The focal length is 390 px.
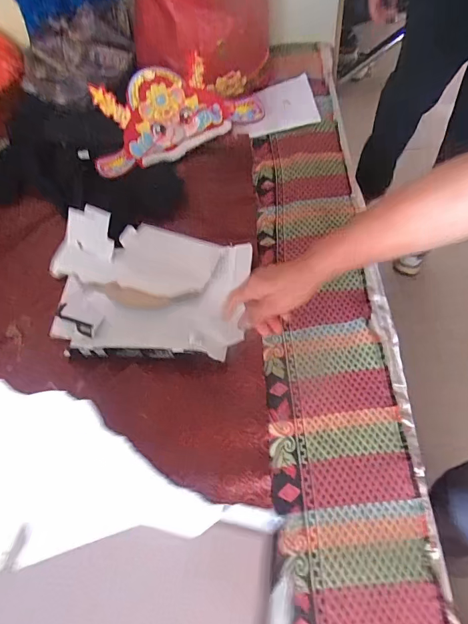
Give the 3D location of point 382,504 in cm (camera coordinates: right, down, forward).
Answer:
(22.1, 28.7, 58.6)

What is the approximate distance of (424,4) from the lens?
3.135ft

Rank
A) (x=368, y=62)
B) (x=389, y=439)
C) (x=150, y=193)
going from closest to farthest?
(x=389, y=439)
(x=150, y=193)
(x=368, y=62)

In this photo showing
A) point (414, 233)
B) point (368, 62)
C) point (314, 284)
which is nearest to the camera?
point (414, 233)

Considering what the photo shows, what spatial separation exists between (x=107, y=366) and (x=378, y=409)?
0.495 metres

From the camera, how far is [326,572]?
55.1 cm

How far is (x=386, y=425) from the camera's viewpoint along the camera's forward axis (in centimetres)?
63.4

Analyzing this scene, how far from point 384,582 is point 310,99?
1.022 meters

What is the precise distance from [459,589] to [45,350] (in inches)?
40.70

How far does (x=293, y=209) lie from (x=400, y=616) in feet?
2.395

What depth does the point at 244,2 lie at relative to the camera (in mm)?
800

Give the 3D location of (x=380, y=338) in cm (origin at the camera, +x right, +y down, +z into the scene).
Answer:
(26.3, 4.8, 70.5)

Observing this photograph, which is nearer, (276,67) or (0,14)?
(276,67)

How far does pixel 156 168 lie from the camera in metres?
0.942

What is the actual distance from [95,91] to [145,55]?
241mm

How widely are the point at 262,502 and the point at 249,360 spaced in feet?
0.765

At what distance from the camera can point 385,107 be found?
121.9 cm

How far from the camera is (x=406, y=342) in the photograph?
4.119 feet

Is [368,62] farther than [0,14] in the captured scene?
Yes

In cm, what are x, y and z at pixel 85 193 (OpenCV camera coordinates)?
(-41.7, -33.2, 111.1)

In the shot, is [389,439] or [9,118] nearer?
[389,439]

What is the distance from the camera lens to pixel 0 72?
110.5cm

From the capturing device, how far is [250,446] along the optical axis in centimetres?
65.0
